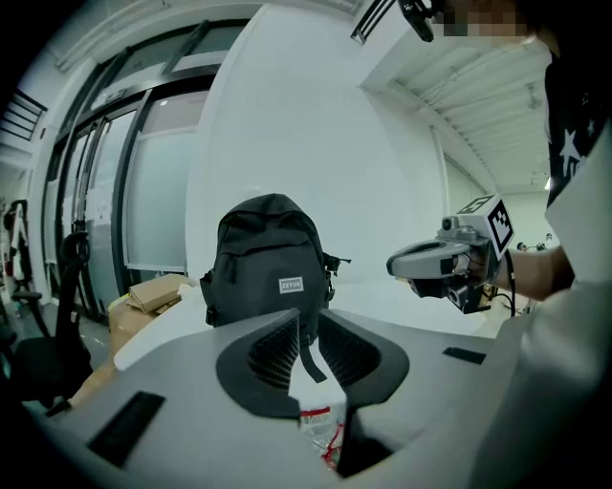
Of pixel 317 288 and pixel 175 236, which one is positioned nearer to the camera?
pixel 317 288

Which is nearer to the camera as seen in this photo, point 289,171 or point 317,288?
point 317,288

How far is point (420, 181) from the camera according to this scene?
44.91 inches

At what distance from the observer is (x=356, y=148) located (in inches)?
36.28

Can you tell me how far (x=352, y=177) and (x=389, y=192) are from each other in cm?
36.2

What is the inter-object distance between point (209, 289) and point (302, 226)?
264 millimetres

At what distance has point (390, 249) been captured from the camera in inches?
41.60

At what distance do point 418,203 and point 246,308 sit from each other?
1.54 m

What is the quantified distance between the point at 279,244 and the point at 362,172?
0.92 m

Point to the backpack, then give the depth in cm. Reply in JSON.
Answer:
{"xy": [273, 259], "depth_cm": 32.3}

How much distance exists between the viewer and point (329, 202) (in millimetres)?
896

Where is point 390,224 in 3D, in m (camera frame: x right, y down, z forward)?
(0.658, -0.145, 1.045)

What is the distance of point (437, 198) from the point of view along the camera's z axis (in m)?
1.25

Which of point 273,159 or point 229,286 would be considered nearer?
point 229,286

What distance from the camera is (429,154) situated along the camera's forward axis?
1.19 meters

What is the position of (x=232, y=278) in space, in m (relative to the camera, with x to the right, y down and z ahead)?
(-0.158, 0.075, 0.282)

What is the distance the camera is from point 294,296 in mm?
297

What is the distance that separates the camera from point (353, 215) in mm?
946
